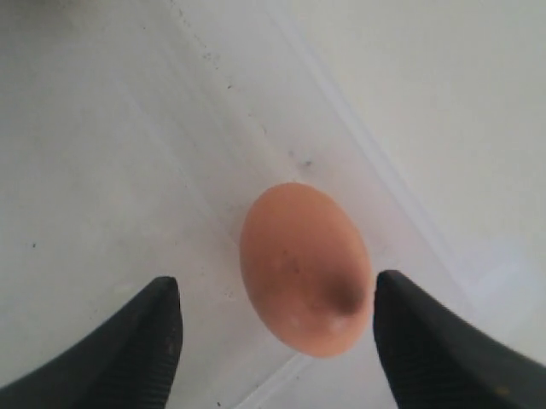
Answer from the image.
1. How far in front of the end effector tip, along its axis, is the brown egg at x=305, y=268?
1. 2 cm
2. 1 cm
2
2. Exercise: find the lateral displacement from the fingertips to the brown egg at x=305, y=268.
1 cm to the right
